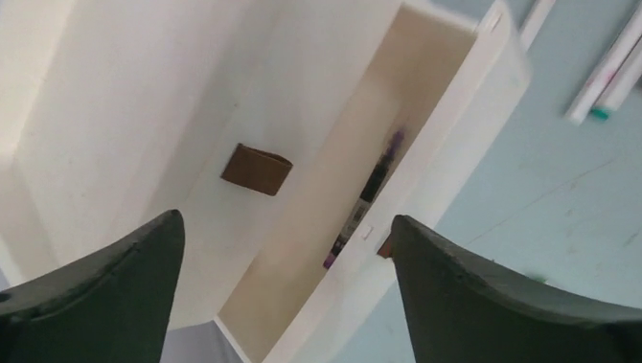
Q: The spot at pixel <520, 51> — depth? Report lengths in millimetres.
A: roughly 226mm
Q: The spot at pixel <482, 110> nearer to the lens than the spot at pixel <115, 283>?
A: nope
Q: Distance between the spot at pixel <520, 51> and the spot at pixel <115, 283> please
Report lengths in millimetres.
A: roughly 224mm
